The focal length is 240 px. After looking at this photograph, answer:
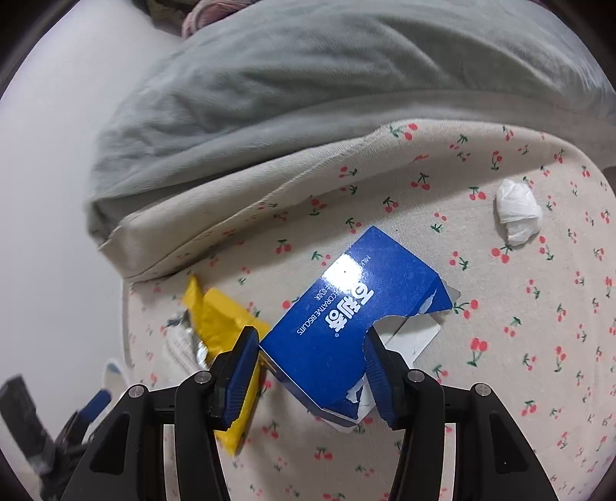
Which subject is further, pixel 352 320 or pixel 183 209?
pixel 183 209

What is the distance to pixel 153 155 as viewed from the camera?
0.124 meters

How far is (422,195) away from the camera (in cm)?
14.8

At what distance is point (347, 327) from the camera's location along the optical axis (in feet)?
0.368

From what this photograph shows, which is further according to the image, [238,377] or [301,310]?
[301,310]

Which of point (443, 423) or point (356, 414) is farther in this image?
point (356, 414)

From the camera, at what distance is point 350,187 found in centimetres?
16.8

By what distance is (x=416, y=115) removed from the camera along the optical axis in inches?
4.36

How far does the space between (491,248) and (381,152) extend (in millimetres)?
96

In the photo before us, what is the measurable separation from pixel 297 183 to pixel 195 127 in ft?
0.255

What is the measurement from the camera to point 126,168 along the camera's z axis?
125mm

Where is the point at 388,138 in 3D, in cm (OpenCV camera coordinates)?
(4.4, -7.3, 11.1)

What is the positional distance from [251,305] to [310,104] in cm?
14.6

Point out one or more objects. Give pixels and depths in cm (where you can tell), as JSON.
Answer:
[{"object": "white tissue wad", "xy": [518, 212]}, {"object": "torn blue biscuit box", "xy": [347, 320], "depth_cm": 11.3}]

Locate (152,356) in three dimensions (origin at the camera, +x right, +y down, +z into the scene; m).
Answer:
(-0.176, 0.095, 0.212)

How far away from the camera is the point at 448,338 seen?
0.124m

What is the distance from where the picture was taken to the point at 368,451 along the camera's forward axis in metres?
0.123

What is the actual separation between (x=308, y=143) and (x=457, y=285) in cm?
12.5
